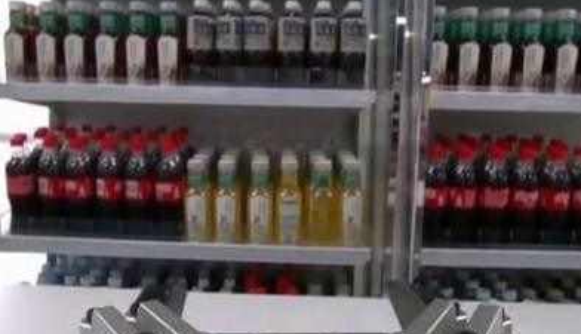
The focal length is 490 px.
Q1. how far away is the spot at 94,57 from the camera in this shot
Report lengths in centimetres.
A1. 113.1

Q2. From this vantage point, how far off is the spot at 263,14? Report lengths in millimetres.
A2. 1131

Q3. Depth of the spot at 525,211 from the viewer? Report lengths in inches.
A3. 45.2

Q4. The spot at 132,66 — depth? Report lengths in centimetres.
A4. 111.6

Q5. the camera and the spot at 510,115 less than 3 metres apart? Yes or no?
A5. Yes.

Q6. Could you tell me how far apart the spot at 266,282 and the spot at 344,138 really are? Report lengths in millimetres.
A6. 495

